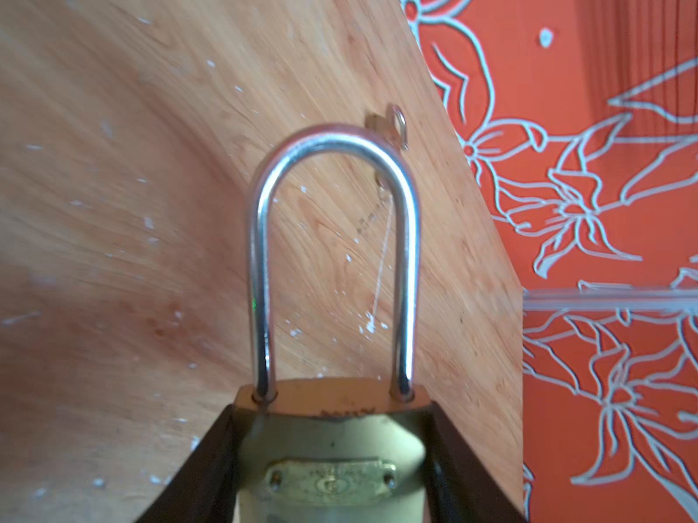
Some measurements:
The Euclidean distance from the steel shackle @ <260, 271> to the spot at <483, 362> measures 47.6cm.
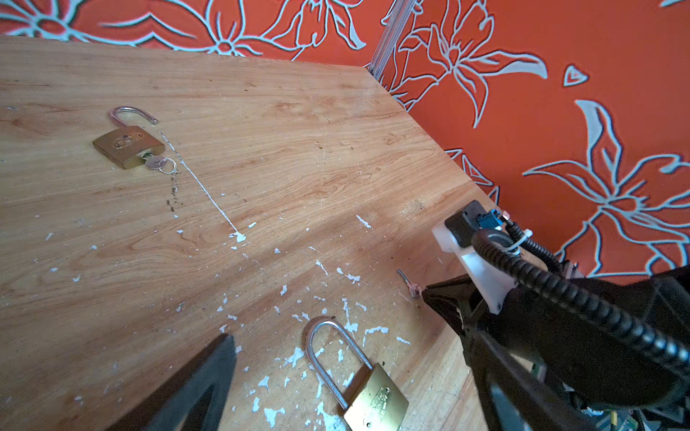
The Euclidean distance from the small padlock @ <128, 146> to the spot at <126, 57> measures 19.5cm.
